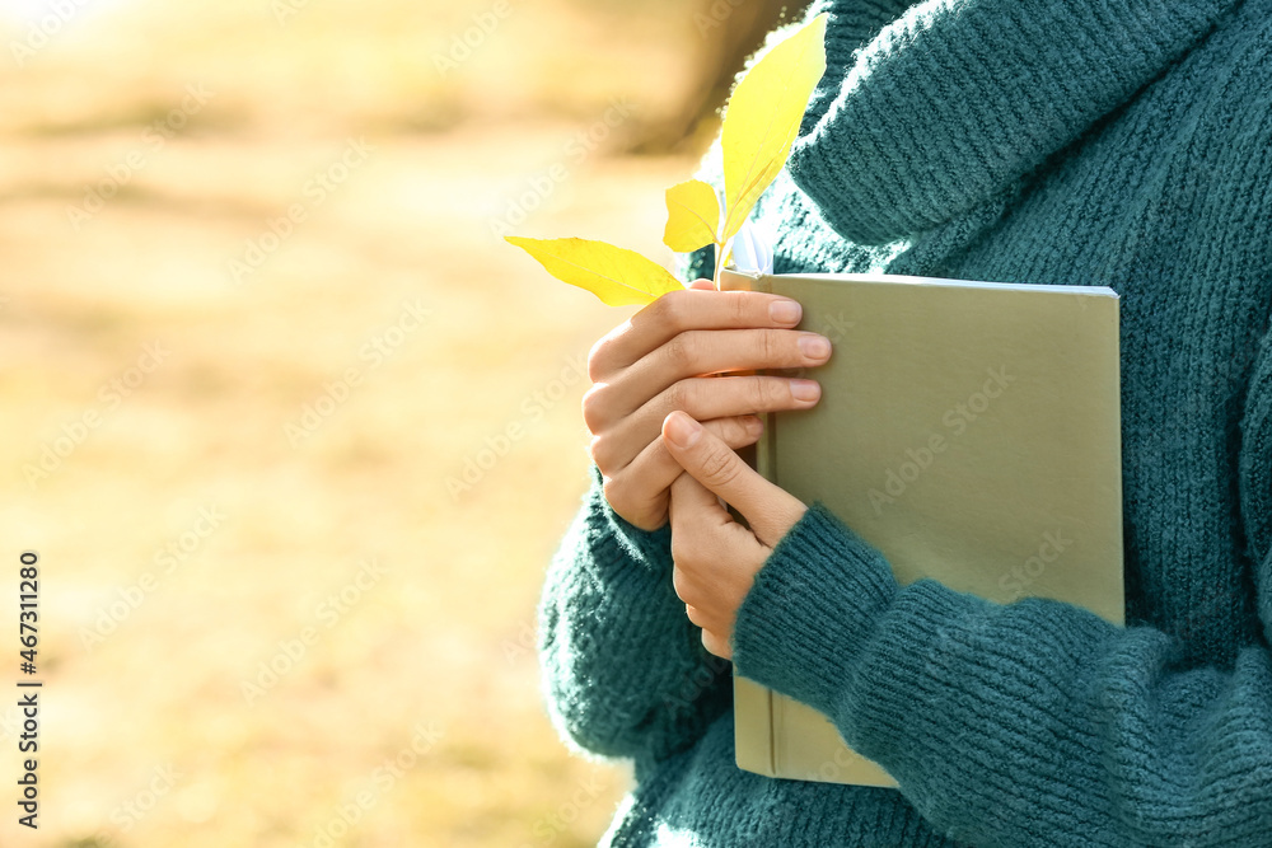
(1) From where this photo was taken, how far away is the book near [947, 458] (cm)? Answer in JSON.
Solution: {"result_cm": 79}
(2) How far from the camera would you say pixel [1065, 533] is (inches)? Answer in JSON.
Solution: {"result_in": 31}
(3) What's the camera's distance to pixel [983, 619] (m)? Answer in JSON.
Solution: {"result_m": 0.76}
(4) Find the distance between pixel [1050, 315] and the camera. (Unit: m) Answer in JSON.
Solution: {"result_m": 0.76}
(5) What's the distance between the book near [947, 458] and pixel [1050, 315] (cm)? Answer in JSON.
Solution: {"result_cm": 8}
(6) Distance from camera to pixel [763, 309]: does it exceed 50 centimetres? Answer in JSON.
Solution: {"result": true}
